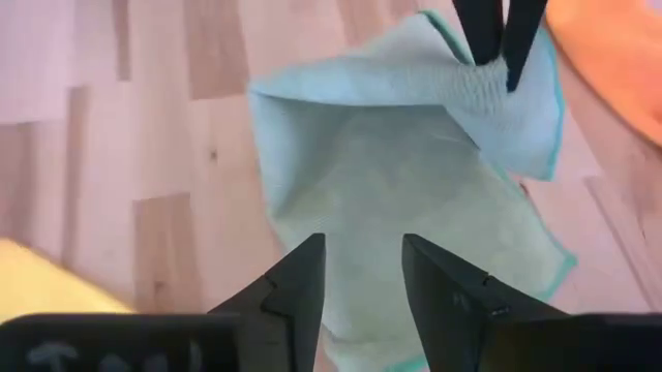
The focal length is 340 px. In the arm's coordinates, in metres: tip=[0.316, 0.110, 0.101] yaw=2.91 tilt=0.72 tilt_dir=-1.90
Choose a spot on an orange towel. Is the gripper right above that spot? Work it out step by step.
Orange towel: pixel (607, 30)
Spot straight below the gripper: (332, 279)
Offset right in the picture ≈ 0.227 m
Offset up in the picture ≈ 0.201 m
Picture right, in the arm's axes = (cos(yaw), sin(yaw)) = (cos(2.91), sin(2.91)) = (-0.973, 0.230)
Picture up, in the arm's axes = (-sin(yaw), cos(yaw)) = (-0.230, -0.973)
Move = offset right · picture right + offset up · picture up = 0.227 · (-0.973, 0.230) + 0.201 · (-0.230, -0.973) = (-0.267, -0.143) m
Target = tip + move = (0.316, 0.110) + (-0.267, -0.143) = (0.049, -0.033) m
Length of the move = √((-0.267)² + (-0.143)²) = 0.303 m
Lined up (within 0.02 m)? 0.303 ≥ 0.02, so no
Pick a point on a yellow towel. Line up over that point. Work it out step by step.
Yellow towel: pixel (42, 288)
Spot straight below the gripper: (332, 279)
Offset right in the picture ≈ -0.173 m
Offset up in the picture ≈ -0.009 m
Picture right, in the arm's axes = (cos(yaw), sin(yaw)) = (cos(2.91), sin(2.91)) = (-0.973, 0.230)
Picture up, in the arm's axes = (-sin(yaw), cos(yaw)) = (-0.230, -0.973)
Move = offset right · picture right + offset up · picture up = -0.173 · (-0.973, 0.230) + (-0.009) · (-0.230, -0.973) = (0.170, -0.031) m
Target = tip + move = (0.316, 0.110) + (0.170, -0.031) = (0.486, 0.079) m
Length of the move = √(0.170² + (-0.031)²) = 0.173 m
Already lined up (within 0.02 m)? 0.173 ≥ 0.02, so no
